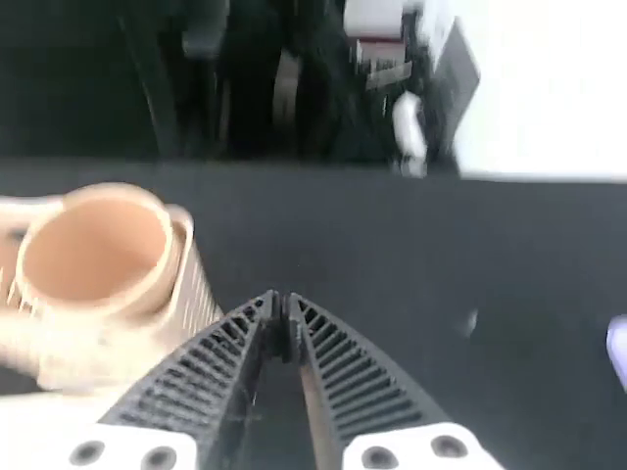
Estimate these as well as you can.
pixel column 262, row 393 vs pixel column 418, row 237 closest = Pixel column 262, row 393.
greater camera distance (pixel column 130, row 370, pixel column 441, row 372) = Pixel column 441, row 372.
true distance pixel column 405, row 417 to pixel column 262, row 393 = 29.3 centimetres.
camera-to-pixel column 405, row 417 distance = 8.6 centimetres.
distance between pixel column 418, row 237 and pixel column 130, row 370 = 27.2 centimetres.
